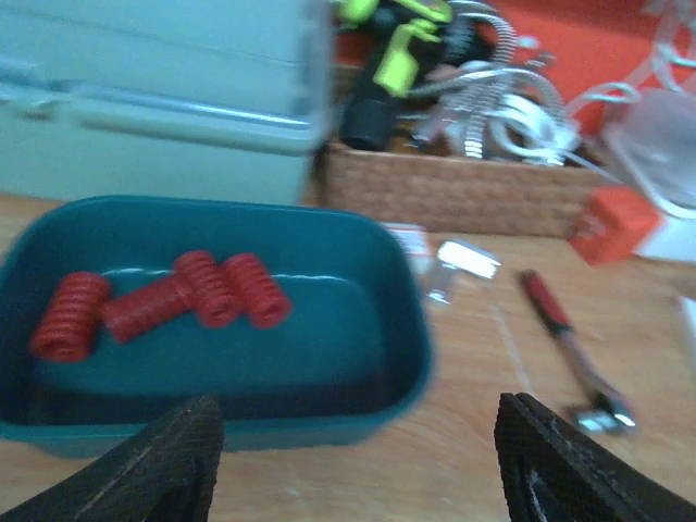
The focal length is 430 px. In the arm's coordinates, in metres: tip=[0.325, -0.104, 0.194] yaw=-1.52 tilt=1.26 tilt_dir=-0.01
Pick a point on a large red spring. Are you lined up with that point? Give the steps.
Large red spring: pixel (63, 334)
Spot straight below the gripper: below the picture
Gap right in the picture ≈ -0.152 m
Gap up in the picture ≈ 0.106 m
Picture right, in the arm's axes = (cos(yaw), sin(yaw)) = (cos(-1.52), sin(-1.52)) = (0.051, -0.999)
Picture up, in the arm's axes = (-sin(yaw), cos(yaw)) = (0.999, 0.051)
Move = gap right × picture right + gap up × picture up = -0.152 × (0.051, -0.999) + 0.106 × (0.999, 0.051) = (0.098, 0.157) m
New position = tip + move = (0.325, -0.104) + (0.098, 0.157) = (0.423, 0.053) m
Distance to move = √(0.098² + 0.157²) = 0.185 m
Lined up (within 0.02 m)? 0.185 ≥ 0.02, so no
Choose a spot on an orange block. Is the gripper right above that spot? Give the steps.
Orange block: pixel (617, 218)
Spot straight below the gripper: below the picture
Gap right in the picture ≈ 0.268 m
Gap up in the picture ≈ 0.278 m
Picture right, in the arm's axes = (cos(yaw), sin(yaw)) = (cos(-1.52), sin(-1.52)) = (0.051, -0.999)
Picture up, in the arm's axes = (-sin(yaw), cos(yaw)) = (0.999, 0.051)
Move = gap right × picture right + gap up × picture up = 0.268 × (0.051, -0.999) + 0.278 × (0.999, 0.051) = (0.291, -0.254) m
New position = tip + move = (0.325, -0.104) + (0.291, -0.254) = (0.616, -0.358) m
Distance to move = √(0.291² + (-0.254)²) = 0.386 m
Lined up (within 0.02 m)? 0.386 ≥ 0.02, so no
